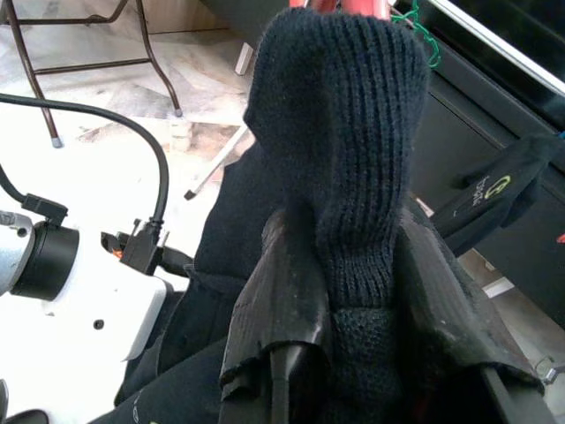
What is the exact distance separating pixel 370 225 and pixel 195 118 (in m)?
1.322

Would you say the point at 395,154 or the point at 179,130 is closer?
the point at 395,154

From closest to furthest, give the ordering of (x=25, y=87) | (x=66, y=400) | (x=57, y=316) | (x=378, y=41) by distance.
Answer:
(x=378, y=41)
(x=57, y=316)
(x=66, y=400)
(x=25, y=87)

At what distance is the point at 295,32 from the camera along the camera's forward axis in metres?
0.061

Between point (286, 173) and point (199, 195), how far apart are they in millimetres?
1050

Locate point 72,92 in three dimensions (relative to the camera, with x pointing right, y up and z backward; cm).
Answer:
(-68.3, 38.5, -116.7)

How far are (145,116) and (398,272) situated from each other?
4.252 ft

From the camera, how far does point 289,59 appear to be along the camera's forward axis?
2.51 inches

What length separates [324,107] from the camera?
0.062 meters

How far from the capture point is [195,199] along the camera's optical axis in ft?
3.563

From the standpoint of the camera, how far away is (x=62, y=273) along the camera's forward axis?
0.230 m

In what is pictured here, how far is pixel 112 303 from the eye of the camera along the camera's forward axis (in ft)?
0.705

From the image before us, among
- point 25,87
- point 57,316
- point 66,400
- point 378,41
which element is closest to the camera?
point 378,41

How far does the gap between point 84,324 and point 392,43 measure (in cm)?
23.2

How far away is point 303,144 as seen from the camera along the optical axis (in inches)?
2.76

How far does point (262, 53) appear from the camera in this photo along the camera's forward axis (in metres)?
0.070

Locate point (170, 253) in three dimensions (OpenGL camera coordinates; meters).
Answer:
(-0.075, -0.029, -0.243)

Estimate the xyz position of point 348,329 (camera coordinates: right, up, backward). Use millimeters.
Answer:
(11, -20, -60)

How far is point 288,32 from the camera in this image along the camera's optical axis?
63 mm

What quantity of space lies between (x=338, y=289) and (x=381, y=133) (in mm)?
27

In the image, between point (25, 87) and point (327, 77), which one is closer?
point (327, 77)

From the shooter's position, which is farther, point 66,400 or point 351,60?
point 66,400
